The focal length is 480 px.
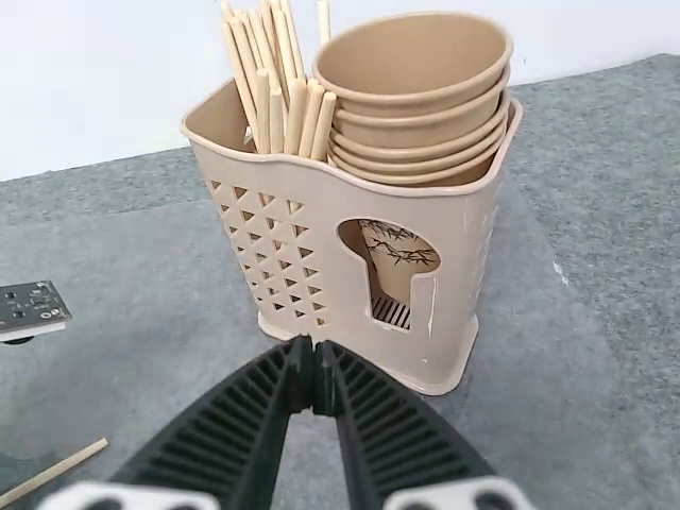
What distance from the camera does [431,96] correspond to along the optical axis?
155mm

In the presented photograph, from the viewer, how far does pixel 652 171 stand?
1.393ft

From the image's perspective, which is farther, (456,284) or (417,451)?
(456,284)

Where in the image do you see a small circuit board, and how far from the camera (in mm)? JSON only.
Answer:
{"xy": [30, 307], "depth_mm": 225}

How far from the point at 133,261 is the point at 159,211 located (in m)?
0.061

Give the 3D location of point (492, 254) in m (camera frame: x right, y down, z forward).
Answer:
(0.110, -0.001, 0.371)

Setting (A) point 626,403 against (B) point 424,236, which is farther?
(A) point 626,403

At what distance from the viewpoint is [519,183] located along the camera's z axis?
16.76 inches

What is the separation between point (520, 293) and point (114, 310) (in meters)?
0.297

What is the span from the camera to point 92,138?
0.483 metres

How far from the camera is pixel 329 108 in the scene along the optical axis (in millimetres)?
173

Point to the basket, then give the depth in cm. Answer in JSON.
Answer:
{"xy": [288, 255], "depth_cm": 26.2}

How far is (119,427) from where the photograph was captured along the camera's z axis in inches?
11.56

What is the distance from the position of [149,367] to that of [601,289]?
31.8 cm

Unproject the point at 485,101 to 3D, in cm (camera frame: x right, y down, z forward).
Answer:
(4.6, -5.3, 16.5)

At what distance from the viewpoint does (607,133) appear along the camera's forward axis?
467 mm

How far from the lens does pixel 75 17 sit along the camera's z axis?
406 mm

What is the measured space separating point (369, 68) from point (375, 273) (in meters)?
0.099

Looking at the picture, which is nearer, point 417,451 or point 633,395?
point 417,451
